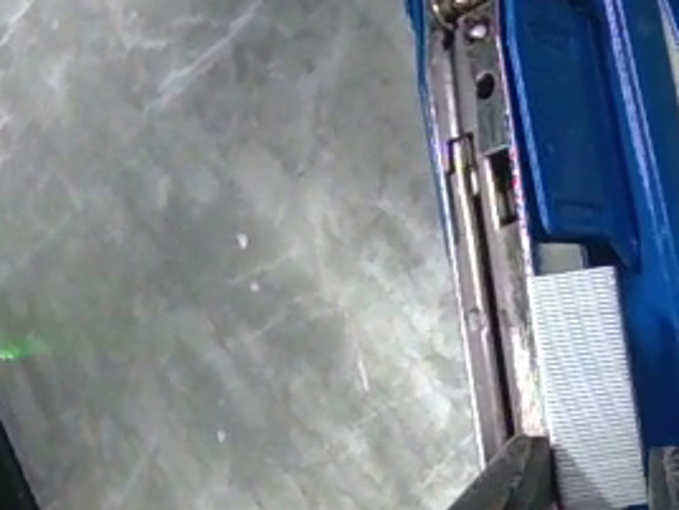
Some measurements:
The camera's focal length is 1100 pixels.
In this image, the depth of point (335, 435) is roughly 232 mm.
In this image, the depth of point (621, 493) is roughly 140 mm.
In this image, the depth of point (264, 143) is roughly 252 mm.
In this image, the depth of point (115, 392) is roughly 298 mm.
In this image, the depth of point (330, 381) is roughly 233 mm.
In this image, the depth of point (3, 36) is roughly 348 mm.
